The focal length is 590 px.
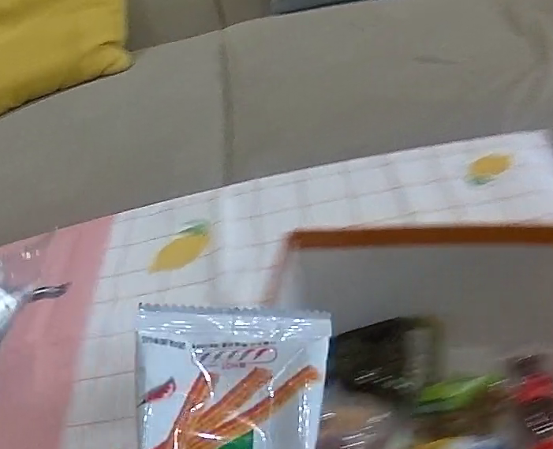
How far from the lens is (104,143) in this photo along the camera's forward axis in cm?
82.5

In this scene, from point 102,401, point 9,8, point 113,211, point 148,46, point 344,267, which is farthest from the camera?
point 148,46

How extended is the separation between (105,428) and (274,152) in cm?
40.1

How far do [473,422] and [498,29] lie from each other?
0.708 meters

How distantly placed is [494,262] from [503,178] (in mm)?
243

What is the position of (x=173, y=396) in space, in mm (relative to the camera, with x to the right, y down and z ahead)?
(-24, 41, 136)

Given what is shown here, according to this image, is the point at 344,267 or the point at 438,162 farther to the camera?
the point at 438,162

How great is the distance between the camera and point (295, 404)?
137 mm

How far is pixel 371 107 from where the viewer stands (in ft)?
2.406

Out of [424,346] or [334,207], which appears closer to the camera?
[424,346]

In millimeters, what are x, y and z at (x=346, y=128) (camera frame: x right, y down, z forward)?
(86, -119, 715)

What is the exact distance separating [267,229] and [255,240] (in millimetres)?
20

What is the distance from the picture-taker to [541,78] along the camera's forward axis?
71.3cm

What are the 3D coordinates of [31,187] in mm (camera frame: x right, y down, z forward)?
(-341, -61, 786)

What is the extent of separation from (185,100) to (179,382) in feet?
2.608

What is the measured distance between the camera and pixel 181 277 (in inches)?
21.80

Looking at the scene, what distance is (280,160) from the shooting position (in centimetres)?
69.9

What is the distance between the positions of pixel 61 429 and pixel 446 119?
54.1 cm

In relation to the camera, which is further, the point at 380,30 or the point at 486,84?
the point at 380,30

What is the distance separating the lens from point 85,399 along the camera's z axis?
45.2 cm

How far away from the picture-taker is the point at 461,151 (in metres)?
0.627

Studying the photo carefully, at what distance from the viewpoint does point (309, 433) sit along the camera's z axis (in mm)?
134

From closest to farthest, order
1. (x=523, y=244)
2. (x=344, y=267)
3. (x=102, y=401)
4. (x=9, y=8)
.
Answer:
(x=523, y=244), (x=344, y=267), (x=102, y=401), (x=9, y=8)
